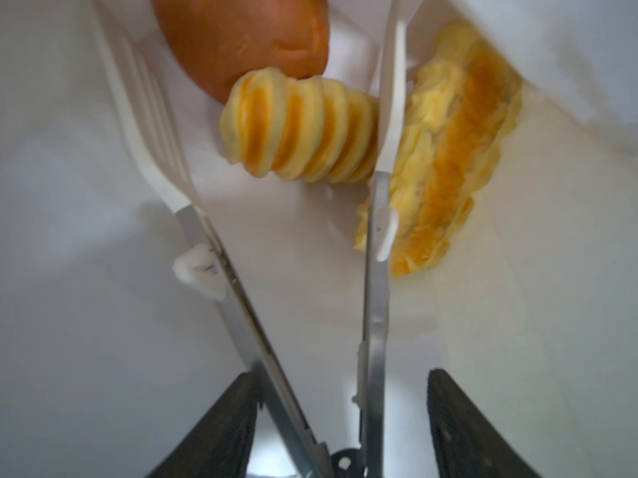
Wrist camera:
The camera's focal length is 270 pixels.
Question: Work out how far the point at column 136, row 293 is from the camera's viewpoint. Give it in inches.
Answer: 6.2 inches

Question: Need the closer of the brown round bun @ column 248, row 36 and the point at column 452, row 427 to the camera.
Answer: the point at column 452, row 427

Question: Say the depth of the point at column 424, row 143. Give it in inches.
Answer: 5.6 inches

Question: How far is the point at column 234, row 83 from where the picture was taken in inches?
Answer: 5.9 inches

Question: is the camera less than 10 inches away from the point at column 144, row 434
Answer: yes

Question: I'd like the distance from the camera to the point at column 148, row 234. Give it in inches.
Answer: 6.5 inches

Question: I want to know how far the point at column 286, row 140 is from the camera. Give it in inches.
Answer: 5.7 inches

